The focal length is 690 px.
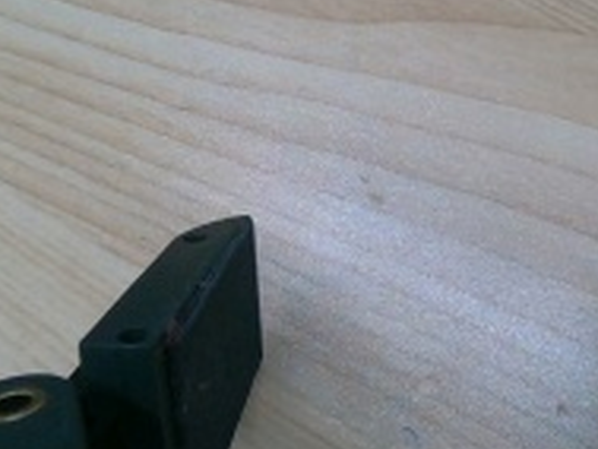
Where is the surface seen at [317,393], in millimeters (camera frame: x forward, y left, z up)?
(103, -3, -25)

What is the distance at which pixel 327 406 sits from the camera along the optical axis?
4.02 inches

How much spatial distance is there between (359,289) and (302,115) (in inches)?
1.47

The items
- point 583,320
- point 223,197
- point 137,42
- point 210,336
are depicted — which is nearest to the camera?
point 210,336

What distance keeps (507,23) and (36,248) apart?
97 millimetres

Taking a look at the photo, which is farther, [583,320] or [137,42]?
[137,42]

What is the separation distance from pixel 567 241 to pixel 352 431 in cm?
4.7

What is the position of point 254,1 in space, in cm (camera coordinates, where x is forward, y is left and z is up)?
(14.7, 0.9, 4.6)

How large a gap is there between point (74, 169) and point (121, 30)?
0.034 m

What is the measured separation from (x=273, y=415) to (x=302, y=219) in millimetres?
33

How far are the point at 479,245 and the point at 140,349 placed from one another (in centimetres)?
6.5

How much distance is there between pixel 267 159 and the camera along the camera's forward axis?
12.6cm

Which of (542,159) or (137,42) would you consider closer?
(542,159)

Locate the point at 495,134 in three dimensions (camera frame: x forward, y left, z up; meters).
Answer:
(0.122, -0.036, 0.016)

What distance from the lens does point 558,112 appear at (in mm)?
122

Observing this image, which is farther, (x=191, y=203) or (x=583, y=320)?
(x=191, y=203)

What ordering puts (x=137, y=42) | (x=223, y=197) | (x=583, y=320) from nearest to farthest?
(x=583, y=320) < (x=223, y=197) < (x=137, y=42)

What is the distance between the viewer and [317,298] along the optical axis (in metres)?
0.111

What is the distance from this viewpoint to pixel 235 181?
0.124 meters

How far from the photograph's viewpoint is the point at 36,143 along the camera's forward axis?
13.5 cm

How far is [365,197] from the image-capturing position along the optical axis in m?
0.119

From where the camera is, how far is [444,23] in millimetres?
137

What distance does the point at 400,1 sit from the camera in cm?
14.2
